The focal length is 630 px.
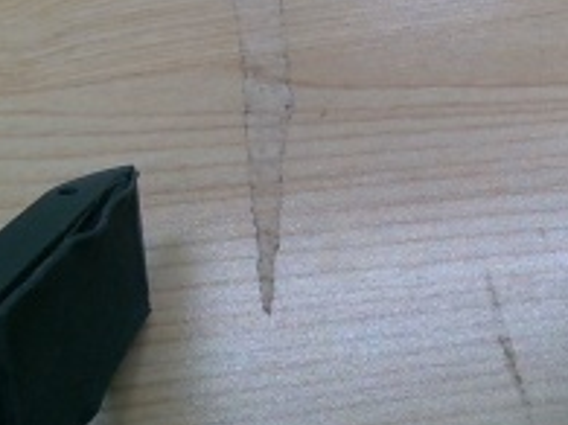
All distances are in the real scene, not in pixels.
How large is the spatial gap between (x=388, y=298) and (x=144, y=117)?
56 mm

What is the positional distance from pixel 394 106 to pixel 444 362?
0.153 ft

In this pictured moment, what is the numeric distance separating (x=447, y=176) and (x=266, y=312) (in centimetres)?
3.9

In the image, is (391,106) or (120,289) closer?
(120,289)

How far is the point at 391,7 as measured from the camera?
0.407ft

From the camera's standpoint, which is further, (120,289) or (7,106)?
(7,106)

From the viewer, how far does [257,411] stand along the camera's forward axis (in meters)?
0.097

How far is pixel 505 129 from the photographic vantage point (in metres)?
0.110

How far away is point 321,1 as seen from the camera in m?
0.126

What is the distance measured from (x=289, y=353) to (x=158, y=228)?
0.101 ft

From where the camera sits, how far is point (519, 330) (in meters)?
0.097

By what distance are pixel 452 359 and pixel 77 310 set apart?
0.055 m

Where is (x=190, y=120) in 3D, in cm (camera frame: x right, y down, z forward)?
(-1.7, -1.7, 11.8)

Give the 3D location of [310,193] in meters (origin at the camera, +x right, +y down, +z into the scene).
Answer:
(0.005, -0.003, 0.109)

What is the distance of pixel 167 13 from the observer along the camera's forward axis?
129 millimetres

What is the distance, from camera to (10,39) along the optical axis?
130mm

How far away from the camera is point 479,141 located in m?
0.110

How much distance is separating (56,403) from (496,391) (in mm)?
60

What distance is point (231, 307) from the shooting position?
103 millimetres

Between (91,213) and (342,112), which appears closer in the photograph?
(91,213)

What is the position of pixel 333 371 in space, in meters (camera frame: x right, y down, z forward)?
(0.008, 0.024, 0.098)
